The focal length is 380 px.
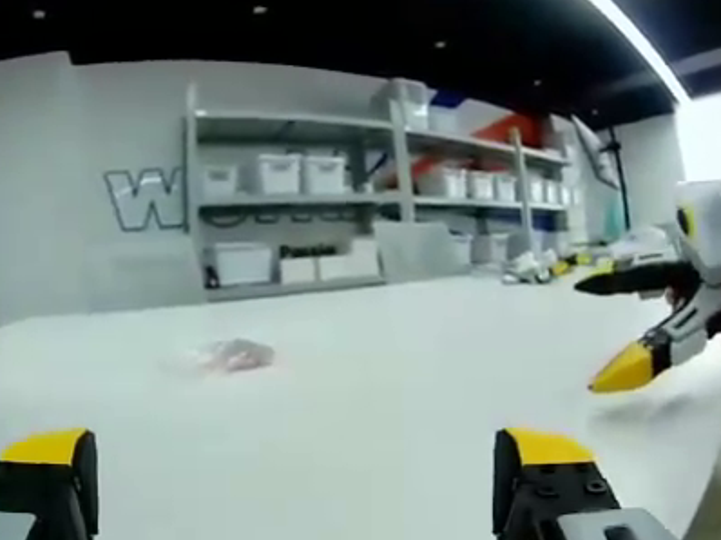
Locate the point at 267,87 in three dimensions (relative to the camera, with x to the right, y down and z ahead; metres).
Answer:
(-0.699, -1.455, 2.740)

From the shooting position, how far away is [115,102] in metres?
2.20

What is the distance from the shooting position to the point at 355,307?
919 mm

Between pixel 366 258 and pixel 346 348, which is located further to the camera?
pixel 366 258

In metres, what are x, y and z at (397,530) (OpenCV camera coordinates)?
(0.023, 0.122, 0.151)

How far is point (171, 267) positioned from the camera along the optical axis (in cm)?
189.2

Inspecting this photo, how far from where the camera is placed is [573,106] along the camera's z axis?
400.1 centimetres

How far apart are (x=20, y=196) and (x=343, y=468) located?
293.1 cm

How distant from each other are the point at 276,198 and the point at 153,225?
993mm

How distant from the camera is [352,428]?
0.27 m

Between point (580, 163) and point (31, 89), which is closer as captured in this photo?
point (31, 89)

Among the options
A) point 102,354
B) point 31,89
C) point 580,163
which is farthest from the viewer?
point 580,163

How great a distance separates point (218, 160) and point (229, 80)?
2.522 feet

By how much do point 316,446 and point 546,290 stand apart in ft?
2.81

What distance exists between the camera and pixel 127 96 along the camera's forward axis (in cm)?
224.8

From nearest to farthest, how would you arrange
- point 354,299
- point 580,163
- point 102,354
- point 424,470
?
point 424,470
point 102,354
point 354,299
point 580,163

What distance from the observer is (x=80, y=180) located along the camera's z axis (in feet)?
6.85

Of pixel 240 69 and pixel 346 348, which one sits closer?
pixel 346 348

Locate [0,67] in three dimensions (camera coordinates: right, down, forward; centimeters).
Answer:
(-276.4, -166.3, 168.1)

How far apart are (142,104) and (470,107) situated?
118.94 inches

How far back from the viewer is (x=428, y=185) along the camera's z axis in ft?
9.44

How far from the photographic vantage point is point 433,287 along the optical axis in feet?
4.20

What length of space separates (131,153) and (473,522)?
2.85 meters
